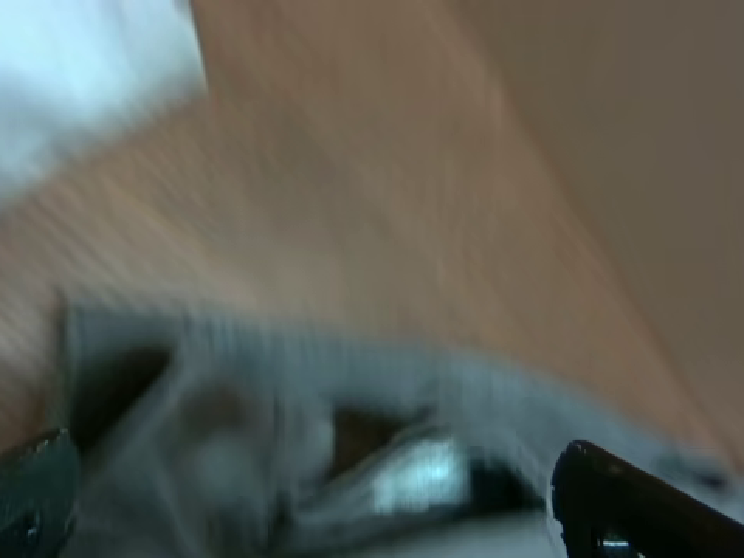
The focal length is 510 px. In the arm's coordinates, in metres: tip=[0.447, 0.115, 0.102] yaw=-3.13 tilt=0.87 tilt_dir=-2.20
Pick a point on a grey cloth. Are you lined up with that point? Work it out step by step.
Grey cloth: at (205, 440)
Going straight down, the gripper lands at: (141, 422)
Gap right in the image ≈ 0.025 m
Gap up in the image ≈ -0.007 m
Image right, in the arm's axes = (cos(yaw), sin(yaw)) = (cos(-3.13), sin(-3.13)) = (-1.000, -0.012)
Image up, in the arm's axes = (-sin(yaw), cos(yaw)) = (0.012, -1.000)
Move = gap right × image right + gap up × image up = 0.025 × (-1.000, -0.012) + (-0.007) × (0.012, -1.000) = (-0.025, 0.007) m
Goal = tip + move = (0.447, 0.115) + (-0.025, 0.007) = (0.422, 0.122) m
Distance to move = √((-0.025)² + 0.007²) = 0.026 m
Lined up (within 0.02 m)? 0.026 ≥ 0.02, so no
